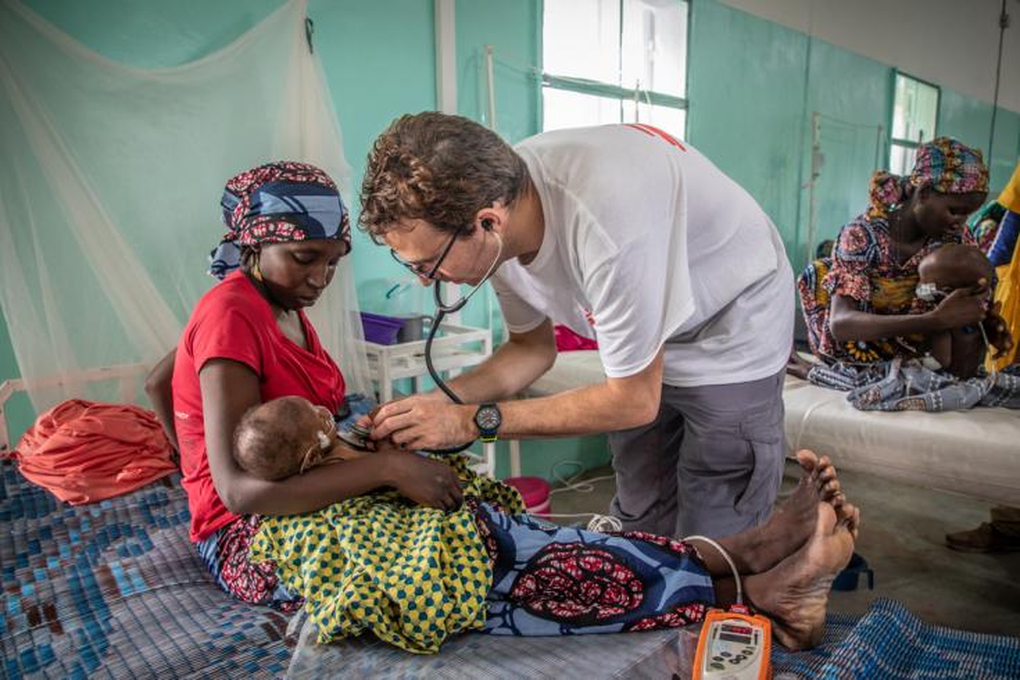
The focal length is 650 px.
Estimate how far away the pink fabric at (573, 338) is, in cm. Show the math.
Endpoints: (555, 346), (597, 344)
Physical size ≈ 22.2 cm
Apparent size = √((597 - 555)² + (346 - 344)²) = 42 px
Depth = focal length · physical size / apparent size = 650 · 22.2 / 42 = 343.6 cm
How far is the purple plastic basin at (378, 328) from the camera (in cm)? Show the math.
Endpoints: (362, 327), (403, 327)
Physical size ≈ 16.4 cm
Apparent size = 403 - 362 = 41 px
Depth = focal length · physical size / apparent size = 650 · 16.4 / 41 = 260.0 cm
